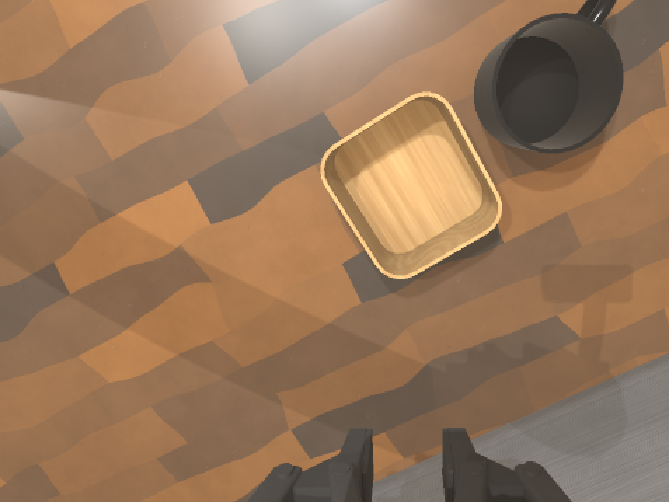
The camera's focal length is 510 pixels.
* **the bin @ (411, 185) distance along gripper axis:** 28.4cm
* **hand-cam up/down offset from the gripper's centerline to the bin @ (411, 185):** up: 4.8cm
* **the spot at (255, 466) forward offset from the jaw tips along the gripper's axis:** 28.3cm
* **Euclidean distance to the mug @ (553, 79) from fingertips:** 33.3cm
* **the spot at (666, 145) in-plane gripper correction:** right: 21.2cm, then up: 8.0cm
